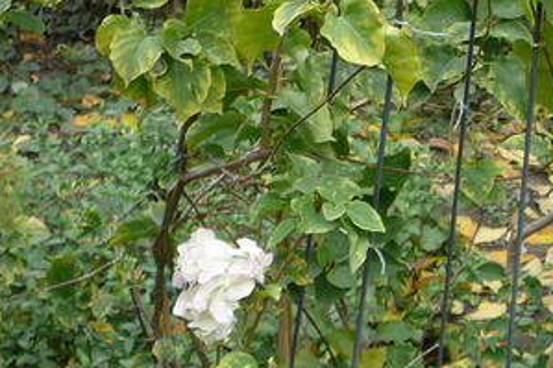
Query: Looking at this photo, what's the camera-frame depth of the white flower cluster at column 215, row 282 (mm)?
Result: Approximately 1085 millimeters
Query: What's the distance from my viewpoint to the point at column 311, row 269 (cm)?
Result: Approximately 120.4 centimeters
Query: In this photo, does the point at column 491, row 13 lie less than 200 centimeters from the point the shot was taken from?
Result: Yes
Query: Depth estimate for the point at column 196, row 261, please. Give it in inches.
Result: Approximately 42.8 inches
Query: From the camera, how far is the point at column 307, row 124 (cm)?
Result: Approximately 113.8 centimeters
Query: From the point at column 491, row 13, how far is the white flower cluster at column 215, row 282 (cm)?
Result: Approximately 27.4 centimeters
